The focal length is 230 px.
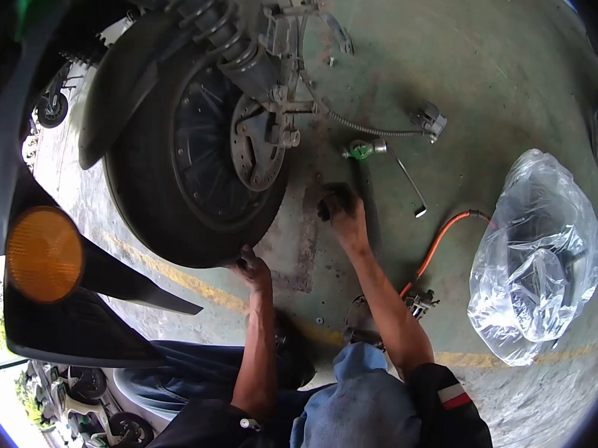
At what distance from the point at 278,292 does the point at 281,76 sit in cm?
51.9

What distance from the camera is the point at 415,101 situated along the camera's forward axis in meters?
0.470

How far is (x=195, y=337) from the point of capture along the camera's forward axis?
72.1 cm

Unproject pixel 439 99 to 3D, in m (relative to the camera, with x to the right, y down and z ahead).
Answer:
(0.366, -0.319, 0.447)

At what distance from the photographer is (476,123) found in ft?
1.382

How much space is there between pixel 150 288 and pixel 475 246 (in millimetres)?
643

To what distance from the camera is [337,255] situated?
1.821ft

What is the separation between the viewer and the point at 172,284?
29.32 inches

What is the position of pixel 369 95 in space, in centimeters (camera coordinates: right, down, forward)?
(18.6, -33.1, 51.1)

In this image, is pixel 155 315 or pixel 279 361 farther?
pixel 155 315

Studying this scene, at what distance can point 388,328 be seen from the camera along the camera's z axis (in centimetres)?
35.3

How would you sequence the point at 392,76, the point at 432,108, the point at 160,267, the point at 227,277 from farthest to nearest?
the point at 160,267 → the point at 227,277 → the point at 392,76 → the point at 432,108

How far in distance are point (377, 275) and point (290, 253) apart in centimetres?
27.3

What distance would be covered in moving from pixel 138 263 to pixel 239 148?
2.817 feet

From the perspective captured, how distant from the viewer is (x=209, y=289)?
690 millimetres

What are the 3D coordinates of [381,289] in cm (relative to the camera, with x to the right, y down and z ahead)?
(14.4, 11.3, 37.1)

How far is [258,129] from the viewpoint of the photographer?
31.1 cm

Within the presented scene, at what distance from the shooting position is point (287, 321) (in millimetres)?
607

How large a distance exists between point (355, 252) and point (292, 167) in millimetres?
302

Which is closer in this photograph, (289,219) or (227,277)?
(289,219)

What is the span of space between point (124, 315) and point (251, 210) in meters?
1.096

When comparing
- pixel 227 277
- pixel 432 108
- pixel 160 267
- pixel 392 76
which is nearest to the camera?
pixel 432 108

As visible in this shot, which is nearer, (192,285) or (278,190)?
(278,190)
